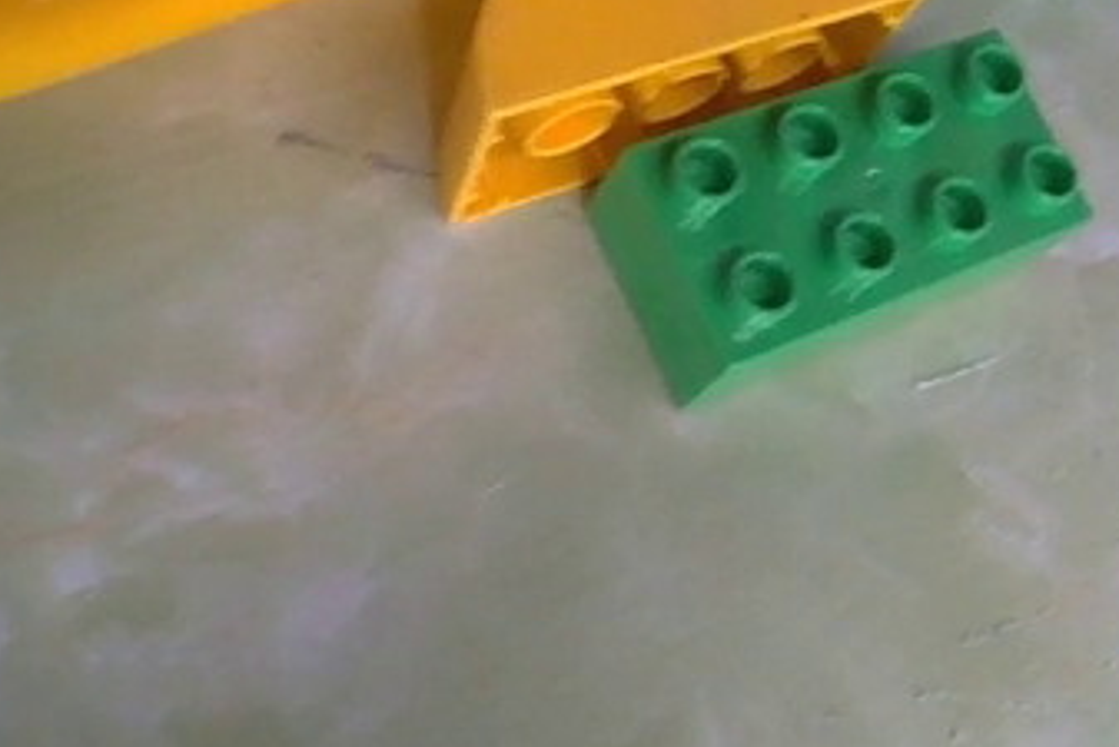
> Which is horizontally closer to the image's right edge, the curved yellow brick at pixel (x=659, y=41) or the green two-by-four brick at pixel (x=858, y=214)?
The green two-by-four brick.
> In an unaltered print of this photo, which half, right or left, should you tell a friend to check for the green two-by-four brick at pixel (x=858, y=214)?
Right.
